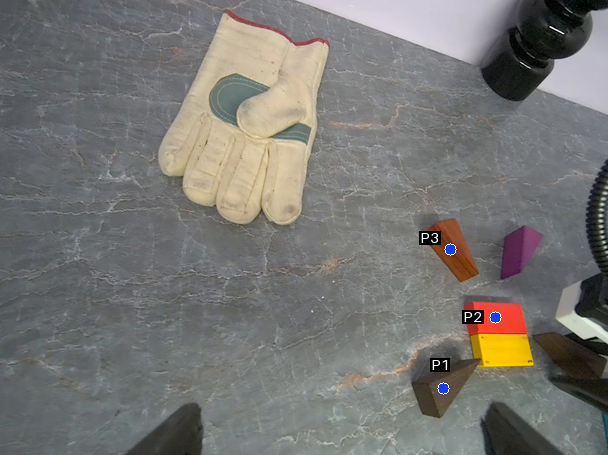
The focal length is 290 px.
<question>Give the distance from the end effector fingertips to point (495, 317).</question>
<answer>Roughly 25.6 centimetres</answer>
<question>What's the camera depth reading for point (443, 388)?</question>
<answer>Roughly 24.1 centimetres</answer>
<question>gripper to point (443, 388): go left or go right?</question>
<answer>Right</answer>
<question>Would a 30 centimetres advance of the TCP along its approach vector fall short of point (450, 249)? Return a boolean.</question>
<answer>False</answer>
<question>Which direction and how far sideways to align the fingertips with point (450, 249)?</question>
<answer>Right: 11.9 centimetres</answer>
